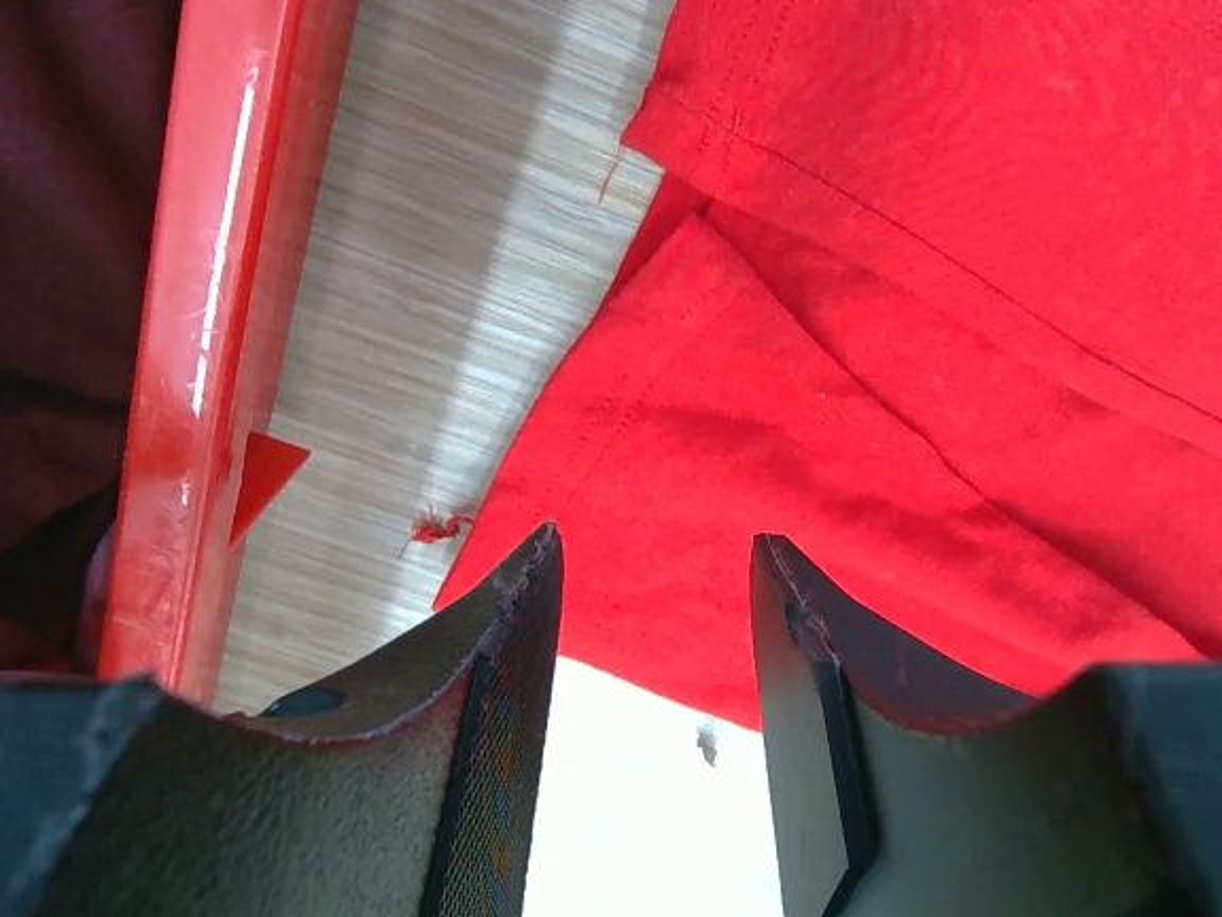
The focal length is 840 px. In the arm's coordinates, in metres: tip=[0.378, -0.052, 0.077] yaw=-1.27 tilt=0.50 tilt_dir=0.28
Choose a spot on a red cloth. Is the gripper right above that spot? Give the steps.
Red cloth: pixel (979, 313)
Where the gripper would land: (660, 432)
Error right in the image ≈ 0.074 m
Error up in the image ≈ 0.030 m
Image right, in the arm's axes = (cos(yaw), sin(yaw)) = (cos(-1.27), sin(-1.27)) = (0.296, -0.955)
Image up, in the arm's axes = (-sin(yaw), cos(yaw)) = (0.955, 0.296)
Move = error right × image right + error up × image up = 0.074 × (0.296, -0.955) + 0.030 × (0.955, 0.296) = (0.051, -0.062) m
Goal = tip + move = (0.378, -0.052) + (0.051, -0.062) = (0.429, -0.114) m
Distance to move = √(0.051² + (-0.062)²) = 0.080 m
Lined up (within 0.02 m)? 0.080 ≥ 0.02, so no
